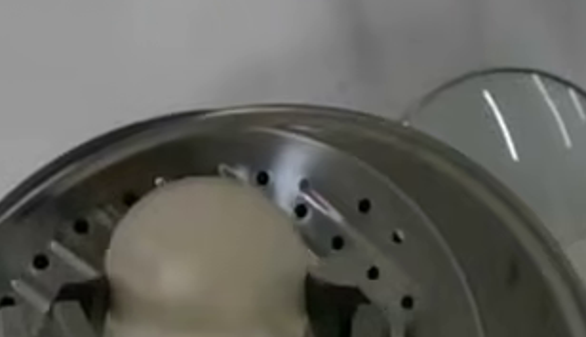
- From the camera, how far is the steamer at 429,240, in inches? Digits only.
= 12.5
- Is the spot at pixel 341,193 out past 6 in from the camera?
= yes
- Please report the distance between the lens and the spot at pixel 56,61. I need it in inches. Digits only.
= 15.8
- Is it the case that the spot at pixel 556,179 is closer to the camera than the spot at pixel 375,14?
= no
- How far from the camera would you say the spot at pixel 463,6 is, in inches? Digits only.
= 21.2
